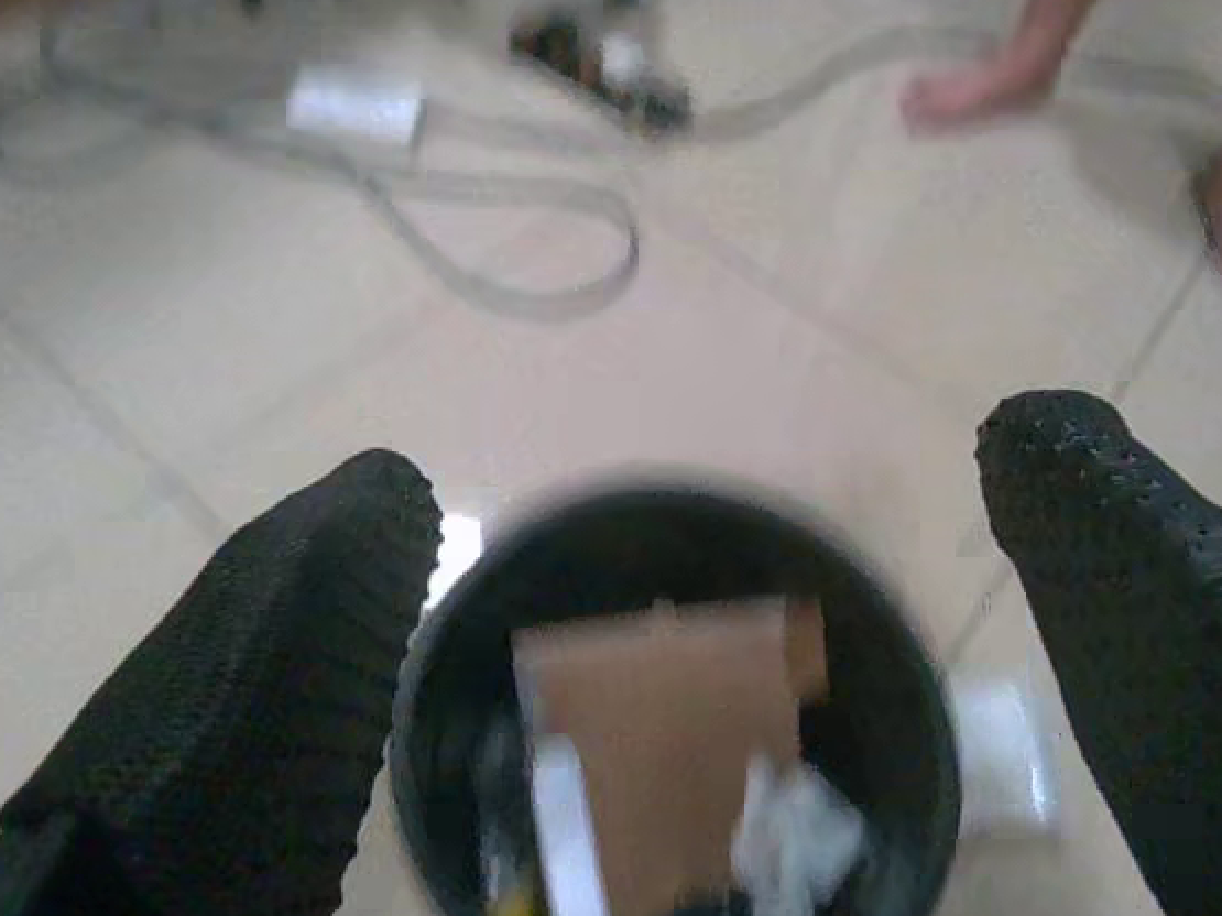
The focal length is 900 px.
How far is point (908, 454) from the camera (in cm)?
85.2
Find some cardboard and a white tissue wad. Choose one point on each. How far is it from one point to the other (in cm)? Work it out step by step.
Cardboard: pixel (670, 696), depth ≈ 51.6 cm
White tissue wad: pixel (798, 844), depth ≈ 48.5 cm
Gap across the image ≈ 9.9 cm
Depth gap = 51.6 - 48.5 = 3.1 cm
Total distance = sqrt(gap across the image^2 + depth gap^2) = sqrt(9.9^2 + 3.1^2) = 10.4 cm
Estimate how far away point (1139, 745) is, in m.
0.07
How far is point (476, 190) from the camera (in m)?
0.99
